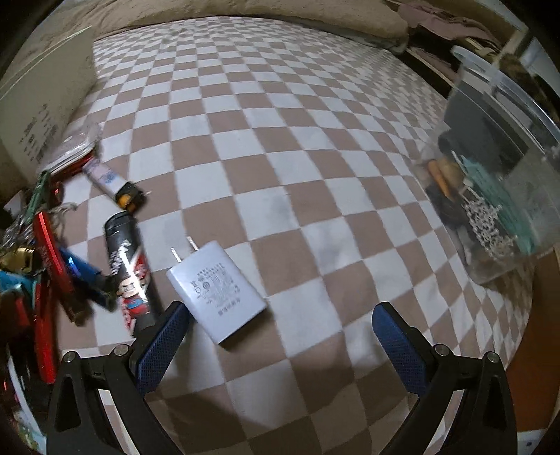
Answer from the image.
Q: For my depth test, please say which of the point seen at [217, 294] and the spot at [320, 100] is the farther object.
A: The spot at [320, 100]
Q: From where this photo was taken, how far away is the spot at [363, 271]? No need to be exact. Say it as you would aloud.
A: Six inches
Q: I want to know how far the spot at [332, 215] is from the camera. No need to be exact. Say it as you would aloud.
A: Seven inches
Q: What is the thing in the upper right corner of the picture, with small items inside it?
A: A clear plastic container.
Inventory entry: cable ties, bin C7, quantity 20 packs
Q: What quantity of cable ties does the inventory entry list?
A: The entry lists 20 packs of cable ties.
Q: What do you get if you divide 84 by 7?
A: Dividing 84 by 7 gives 12.
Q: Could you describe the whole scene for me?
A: A small pale block with two metal prongs lies on a brown and white checkered cloth, with two dark gripper fingertips near the bottom of the view. On the left is a cluster of red, black and other dark items, and on the right is a clear plastic container holding some small things.
